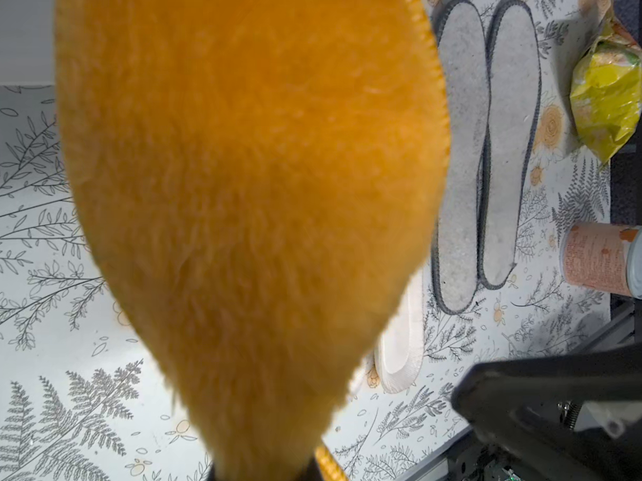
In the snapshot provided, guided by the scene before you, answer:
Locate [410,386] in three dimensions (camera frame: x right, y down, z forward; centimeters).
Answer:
(7.6, 12.3, 34.9)

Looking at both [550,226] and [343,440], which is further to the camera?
[550,226]

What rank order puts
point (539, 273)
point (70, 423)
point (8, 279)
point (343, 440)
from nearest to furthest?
point (8, 279), point (70, 423), point (343, 440), point (539, 273)

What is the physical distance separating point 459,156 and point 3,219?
0.34 meters

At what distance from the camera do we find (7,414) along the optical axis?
16.4cm

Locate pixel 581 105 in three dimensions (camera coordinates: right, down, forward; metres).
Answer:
(0.270, -0.137, 0.429)

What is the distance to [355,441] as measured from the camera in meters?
0.32

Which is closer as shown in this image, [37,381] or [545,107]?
[37,381]

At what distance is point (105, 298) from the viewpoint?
18.6cm

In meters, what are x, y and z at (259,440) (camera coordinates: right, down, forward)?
(-0.012, 0.036, 0.069)

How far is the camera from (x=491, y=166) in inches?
14.58

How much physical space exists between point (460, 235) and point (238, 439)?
1.057ft

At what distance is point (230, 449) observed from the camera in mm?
69

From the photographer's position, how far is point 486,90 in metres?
0.35

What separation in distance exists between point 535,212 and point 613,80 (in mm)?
137

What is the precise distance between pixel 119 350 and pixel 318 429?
0.17m

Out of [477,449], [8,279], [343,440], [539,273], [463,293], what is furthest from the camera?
[539,273]

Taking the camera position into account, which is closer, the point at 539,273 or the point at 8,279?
the point at 8,279

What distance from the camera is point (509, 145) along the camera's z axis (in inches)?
14.97

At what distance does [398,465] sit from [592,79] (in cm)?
40.3

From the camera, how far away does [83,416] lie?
187mm

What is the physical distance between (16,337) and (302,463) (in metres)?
0.18

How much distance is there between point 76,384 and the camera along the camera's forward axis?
18.3 centimetres
